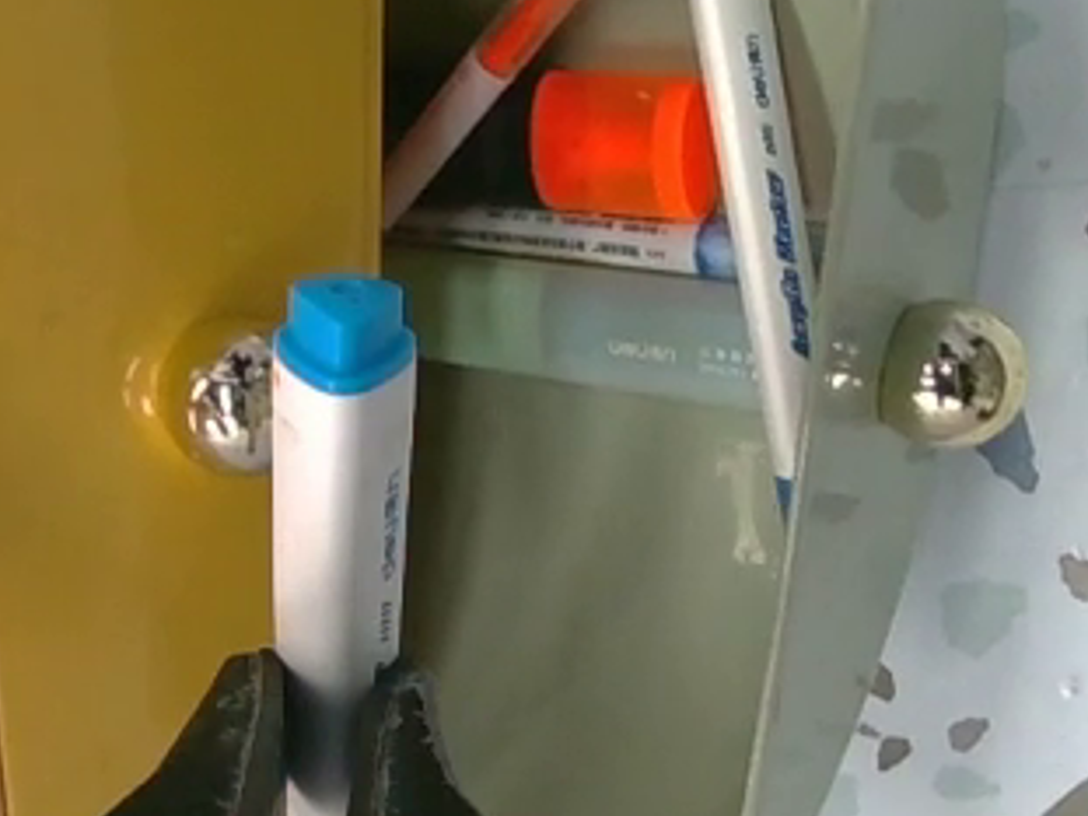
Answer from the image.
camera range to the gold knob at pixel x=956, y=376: 20.2 cm.
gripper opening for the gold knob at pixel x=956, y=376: 2.0 cm.
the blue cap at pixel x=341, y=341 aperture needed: 1.1 cm.
